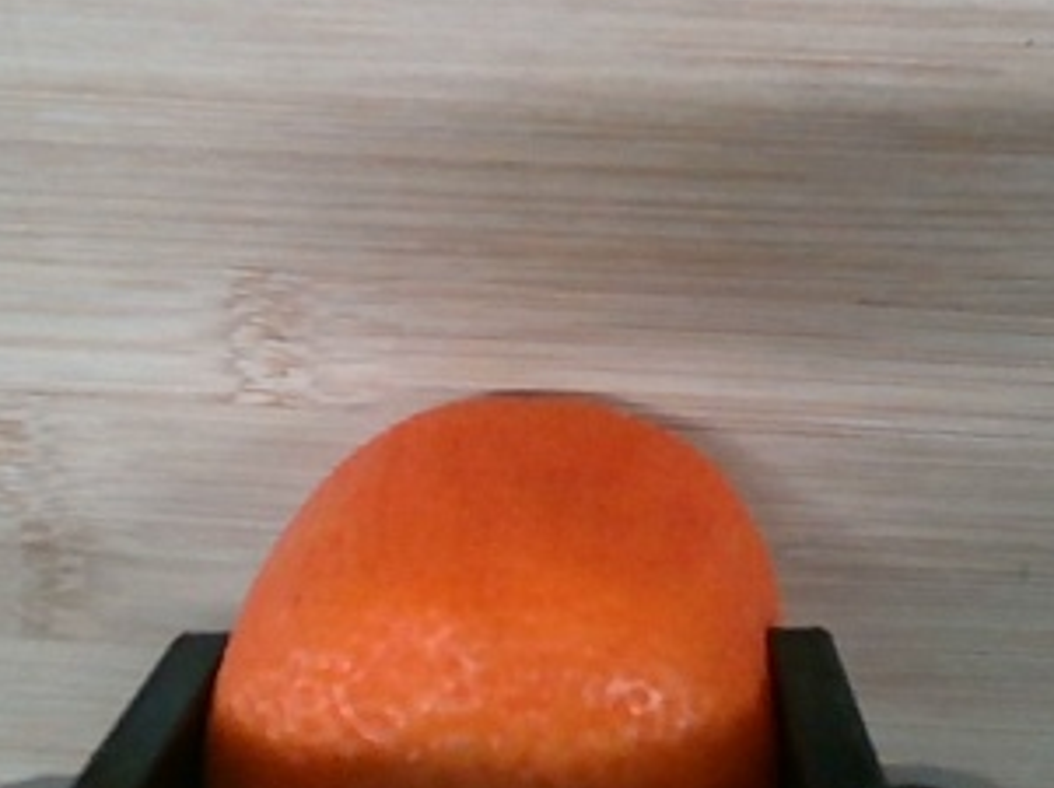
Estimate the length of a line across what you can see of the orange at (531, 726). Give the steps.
True span ≈ 5.7 cm
Edges: (211, 726), (772, 726)
Span in pixels = 772 − 211 = 561 px
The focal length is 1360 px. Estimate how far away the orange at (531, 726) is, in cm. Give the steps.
Distance = focal length × true span ÷ span in pixels = 1360 × 5.7 ÷ 561 = 13.8 cm
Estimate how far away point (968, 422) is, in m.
0.171
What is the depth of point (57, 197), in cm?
16.8
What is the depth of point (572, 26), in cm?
15.9
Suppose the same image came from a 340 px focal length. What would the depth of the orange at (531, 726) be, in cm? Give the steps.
Distance = focal length × true span ÷ span in pixels = 340 × 5.7 ÷ 561 = 3.5 cm
